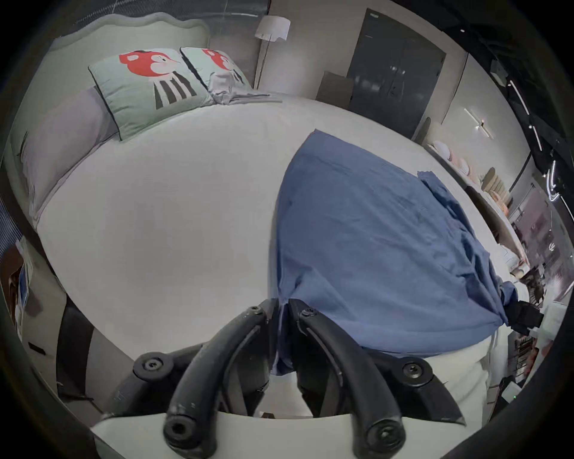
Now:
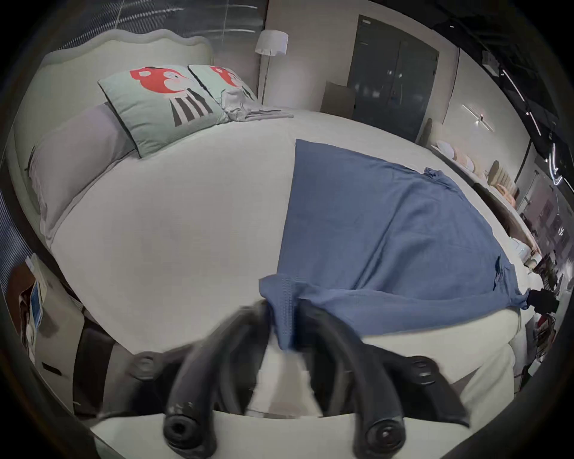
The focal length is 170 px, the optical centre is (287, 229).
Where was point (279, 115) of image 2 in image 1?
[267, 100]
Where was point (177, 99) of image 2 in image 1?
[161, 82]
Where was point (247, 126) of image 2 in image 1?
[230, 110]
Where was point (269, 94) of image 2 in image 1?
[266, 78]
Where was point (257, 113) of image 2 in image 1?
[243, 96]
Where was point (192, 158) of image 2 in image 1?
[166, 141]
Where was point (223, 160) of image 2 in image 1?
[193, 142]
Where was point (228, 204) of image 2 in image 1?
[184, 186]
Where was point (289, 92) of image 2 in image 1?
[286, 79]
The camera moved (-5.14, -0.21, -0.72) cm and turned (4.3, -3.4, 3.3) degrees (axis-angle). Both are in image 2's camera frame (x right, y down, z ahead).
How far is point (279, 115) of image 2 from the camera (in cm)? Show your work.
Match in image 1: (267, 100)
Lens distortion: too large to triangulate
Estimated depth ~ 69.0 cm
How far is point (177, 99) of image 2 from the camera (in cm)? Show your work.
Match in image 1: (161, 82)
Lens distortion: too large to triangulate
Estimated depth ~ 34.7 cm
